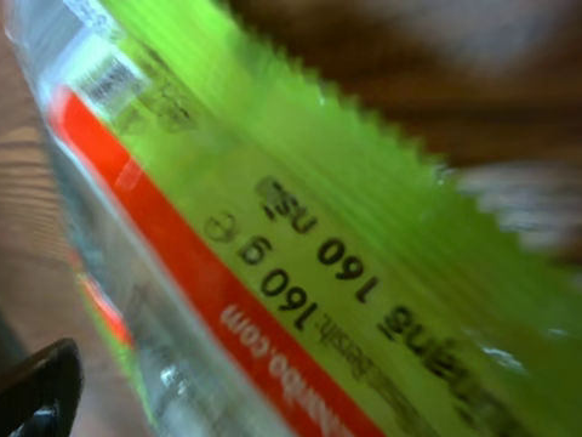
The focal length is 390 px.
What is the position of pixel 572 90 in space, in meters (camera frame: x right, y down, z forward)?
(0.046, -0.021, 0.067)

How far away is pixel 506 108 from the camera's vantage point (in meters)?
0.073

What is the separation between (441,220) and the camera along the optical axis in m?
0.084

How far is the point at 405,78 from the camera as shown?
0.078 meters

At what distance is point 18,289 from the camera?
0.275 meters

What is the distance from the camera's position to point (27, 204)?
0.193m

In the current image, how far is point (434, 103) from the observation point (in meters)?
0.078

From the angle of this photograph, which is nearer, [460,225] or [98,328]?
[460,225]

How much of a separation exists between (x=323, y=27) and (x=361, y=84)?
0.046ft

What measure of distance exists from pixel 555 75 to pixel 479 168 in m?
0.020

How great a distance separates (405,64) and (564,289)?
55 mm

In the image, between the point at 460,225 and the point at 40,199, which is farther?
the point at 40,199

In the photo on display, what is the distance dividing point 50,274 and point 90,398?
169 millimetres

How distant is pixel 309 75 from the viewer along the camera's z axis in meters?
0.087

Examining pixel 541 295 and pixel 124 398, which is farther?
pixel 124 398

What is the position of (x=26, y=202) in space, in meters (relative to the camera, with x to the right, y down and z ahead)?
(-0.136, -0.008, 0.192)

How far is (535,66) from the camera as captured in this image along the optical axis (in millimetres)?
67

